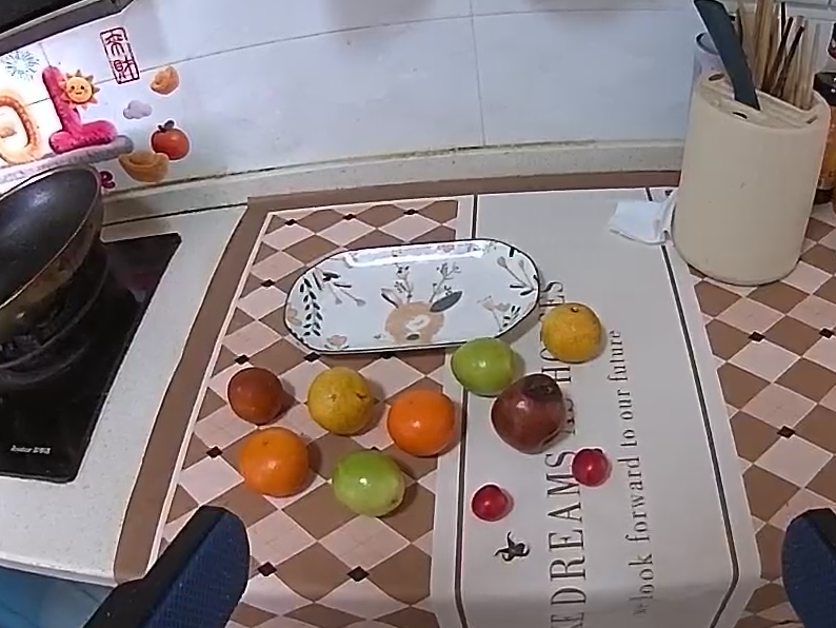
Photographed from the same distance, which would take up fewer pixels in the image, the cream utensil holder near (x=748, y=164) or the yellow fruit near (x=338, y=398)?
the yellow fruit
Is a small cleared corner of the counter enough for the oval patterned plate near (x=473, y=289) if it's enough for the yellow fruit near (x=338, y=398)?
no
